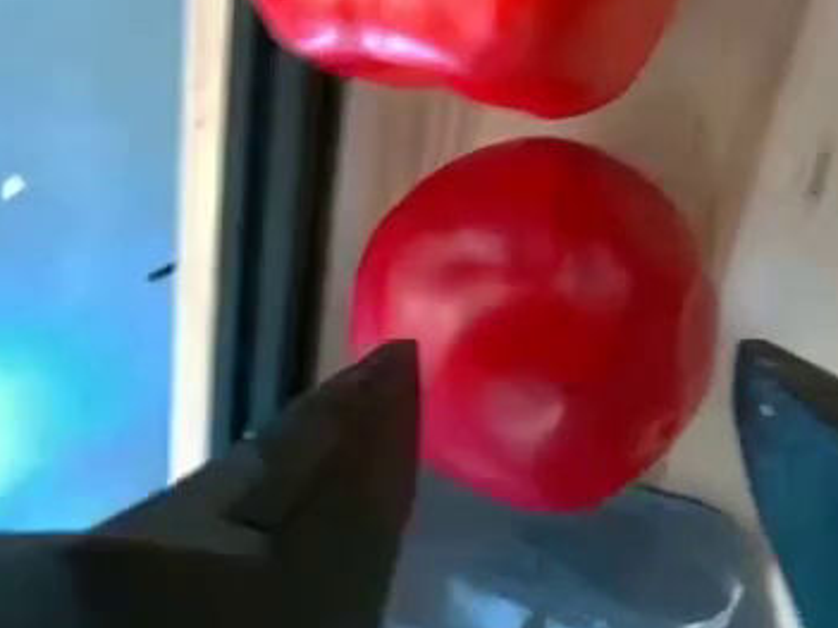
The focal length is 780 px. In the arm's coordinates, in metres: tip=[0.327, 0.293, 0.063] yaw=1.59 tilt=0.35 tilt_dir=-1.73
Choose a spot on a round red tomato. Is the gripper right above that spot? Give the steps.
Round red tomato: pixel (528, 271)
Where the gripper would land: (606, 349)
Offset right in the picture ≈ -0.013 m
Offset up in the picture ≈ 0.011 m
Picture right, in the arm's axes = (cos(yaw), sin(yaw)) = (cos(1.59), sin(1.59)) = (-0.019, 1.000)
Picture up, in the arm's axes = (-sin(yaw), cos(yaw)) = (-1.000, -0.019)
Move = offset right × picture right + offset up × picture up = -0.013 × (-0.019, 1.000) + 0.011 × (-1.000, -0.019) = (-0.011, -0.013) m
Goal = tip + move = (0.327, 0.293) + (-0.011, -0.013) = (0.316, 0.280) m
Length of the move = √((-0.011)² + (-0.013)²) = 0.017 m
Lined up (within 0.02 m)? 0.017 < 0.02, so yes
